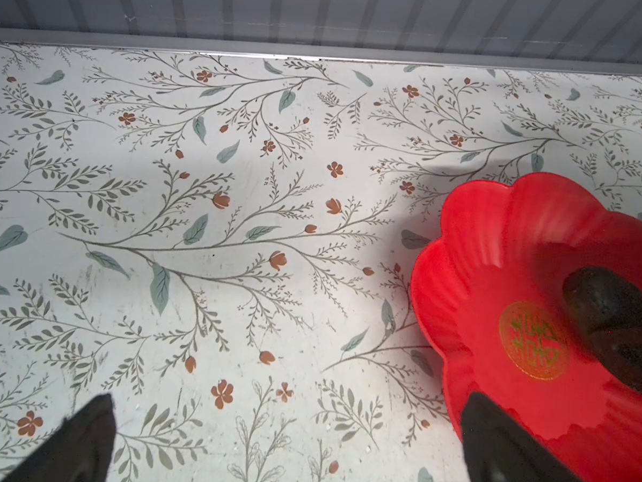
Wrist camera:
Query: For a grab at the centre of this view, which way should the robot correct to get the orange round, right or left?
Result: right
Query: Relative to the orange round, is a leftward gripper move in the camera view a move away from or toward it?
Result: away from
Query: If the camera pans right, will the fruit bowl @ (x=524, y=232) drift toward the middle of the frame?
Result: yes
